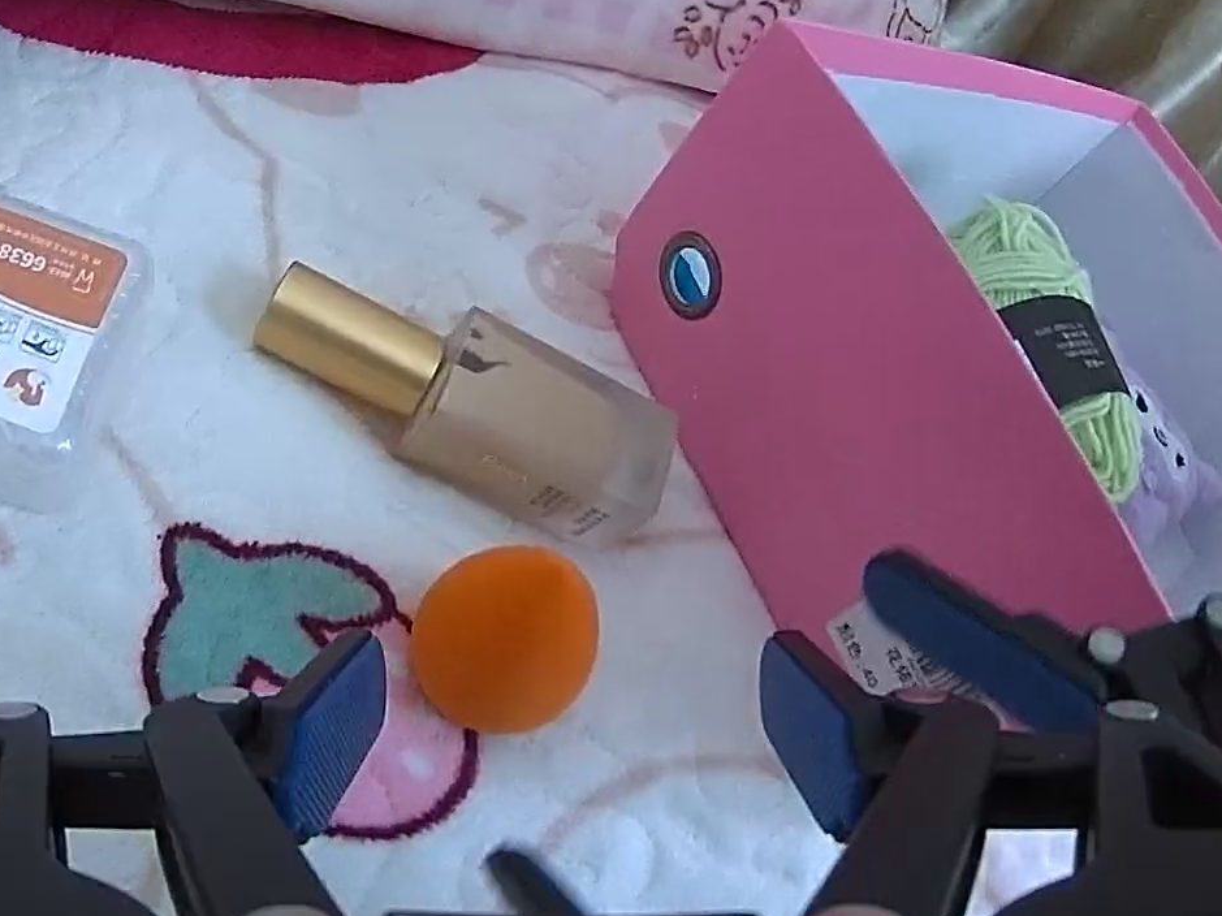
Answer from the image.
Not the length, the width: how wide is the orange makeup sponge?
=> 3.9 cm
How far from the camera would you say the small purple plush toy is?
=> 36.9 cm
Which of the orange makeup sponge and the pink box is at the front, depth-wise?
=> the orange makeup sponge
